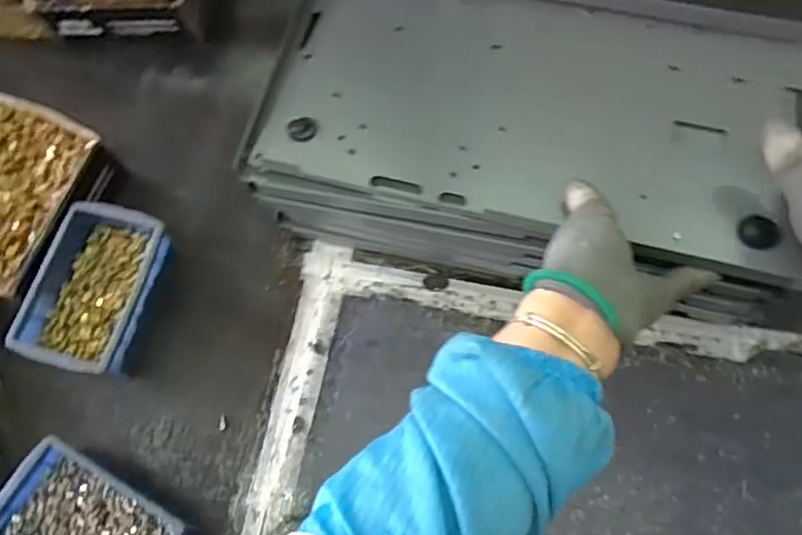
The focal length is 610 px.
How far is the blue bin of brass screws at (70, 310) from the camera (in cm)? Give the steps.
Opposite edges: (125, 207), (58, 368)
Real span: about 15.5 cm
Apparent span = sqrt((125 - 58)^2 + (368 - 207)^2) = 174 px
Distance from the camera = focal length * real span / apparent span = 610 * 15.5 / 174 = 54.3 cm
